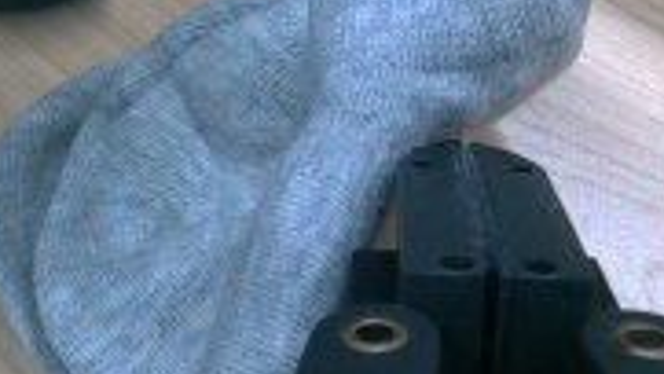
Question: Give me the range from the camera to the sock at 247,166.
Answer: Its depth is about 11.1 centimetres.

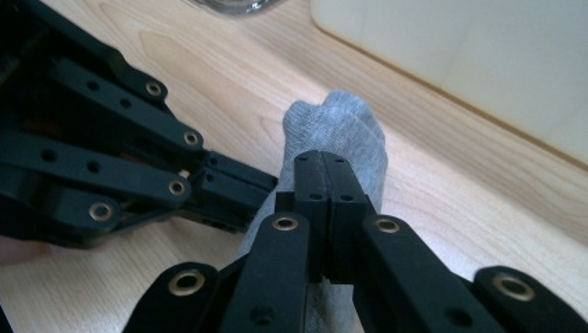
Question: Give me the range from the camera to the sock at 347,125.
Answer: Its depth is about 9.2 centimetres.

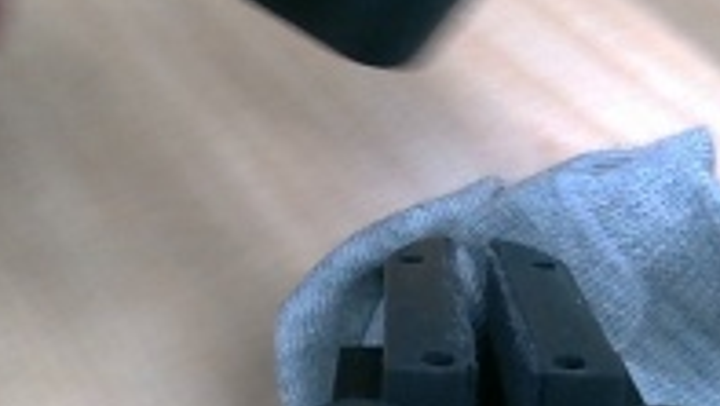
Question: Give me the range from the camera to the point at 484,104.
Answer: Its depth is about 15.2 centimetres.

